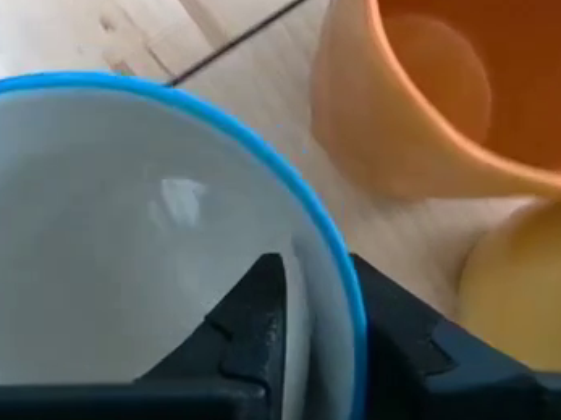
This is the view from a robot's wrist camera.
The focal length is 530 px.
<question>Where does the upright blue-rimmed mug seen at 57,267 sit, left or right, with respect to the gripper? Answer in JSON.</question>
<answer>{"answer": "left"}</answer>
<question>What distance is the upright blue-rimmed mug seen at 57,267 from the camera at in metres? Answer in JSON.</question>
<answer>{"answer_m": 0.111}</answer>
